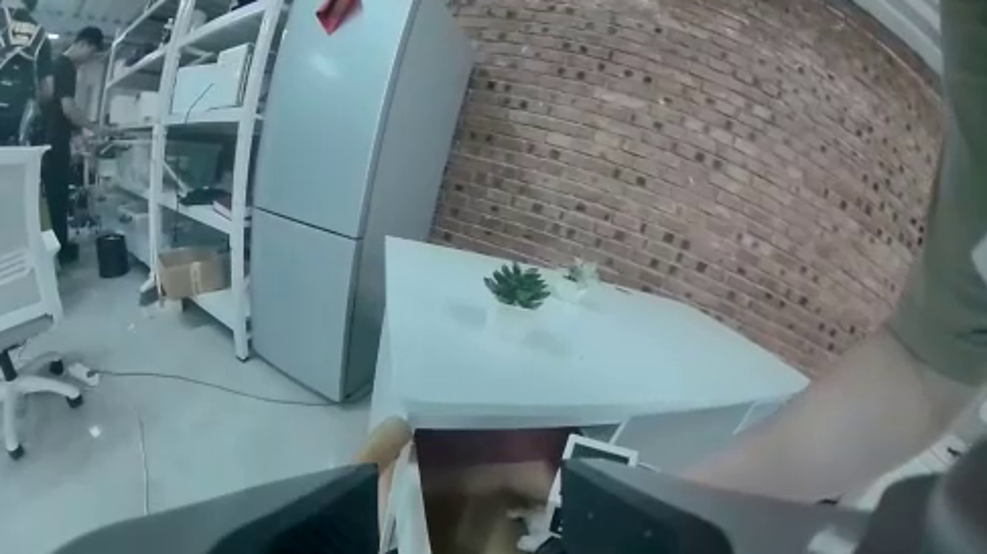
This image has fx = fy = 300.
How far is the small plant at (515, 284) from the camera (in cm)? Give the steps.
Physical size ≈ 7.2 cm
Edges: (487, 276), (549, 295)
Apparent size = √((549 - 487)² + (295 - 276)²) = 65 px
Distance = focal length × physical size / apparent size = 300 × 7.2 / 65 = 33.2 cm
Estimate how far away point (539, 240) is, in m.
1.245
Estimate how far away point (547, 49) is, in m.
1.003
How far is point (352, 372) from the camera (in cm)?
110.3
